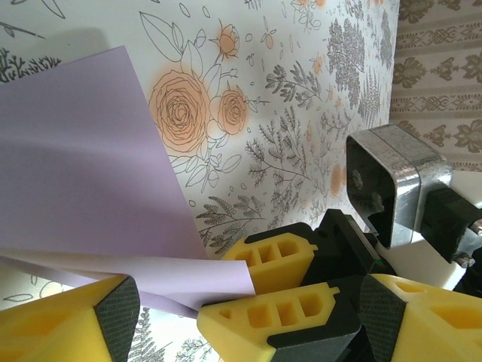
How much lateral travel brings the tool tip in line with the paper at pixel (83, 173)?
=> The left/right gap between the gripper fingers and the paper at pixel (83, 173) measures 59 mm left.
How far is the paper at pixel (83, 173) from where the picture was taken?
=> The distance from the camera to the paper at pixel (83, 173) is 105 mm.
